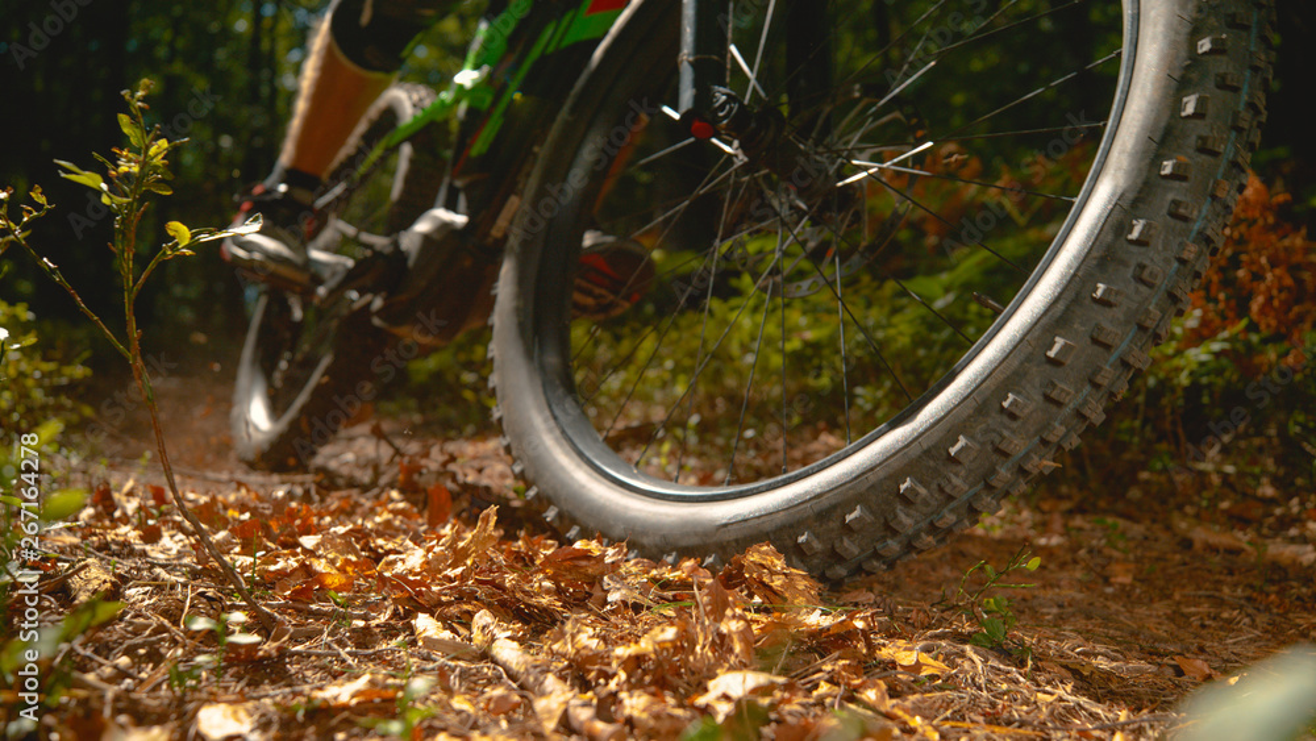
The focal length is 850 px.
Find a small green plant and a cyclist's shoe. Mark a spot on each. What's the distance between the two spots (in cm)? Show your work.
Small green plant: pixel (991, 603), depth: about 59.7 cm
Cyclist's shoe: pixel (275, 237), depth: about 119.6 cm
Difference in the image plane: about 85.1 cm
Depth difference = 119.6 - 59.7 = 59.9 cm
Total distance = sqrt(difference in the image plane^2 + depth difference^2) = sqrt(85.1^2 + 59.9^2) = 104.1 cm
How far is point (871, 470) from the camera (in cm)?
58.4
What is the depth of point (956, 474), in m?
0.558
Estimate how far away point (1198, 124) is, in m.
0.540
